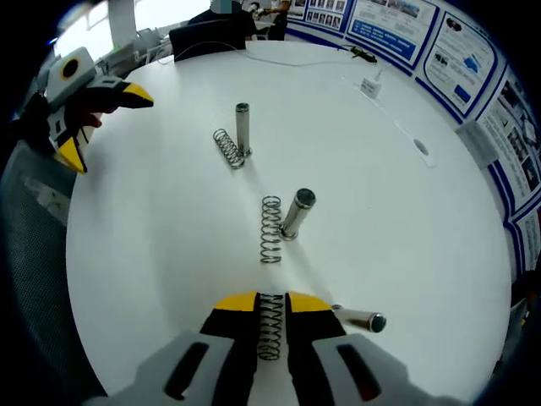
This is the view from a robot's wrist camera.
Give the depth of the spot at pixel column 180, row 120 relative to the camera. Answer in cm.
19.7

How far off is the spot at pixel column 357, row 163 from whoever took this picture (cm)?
19.0

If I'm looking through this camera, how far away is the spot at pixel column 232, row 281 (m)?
0.124

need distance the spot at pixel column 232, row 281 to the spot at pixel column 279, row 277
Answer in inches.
1.4

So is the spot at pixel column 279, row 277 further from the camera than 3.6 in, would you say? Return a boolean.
true

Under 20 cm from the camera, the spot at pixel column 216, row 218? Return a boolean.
true

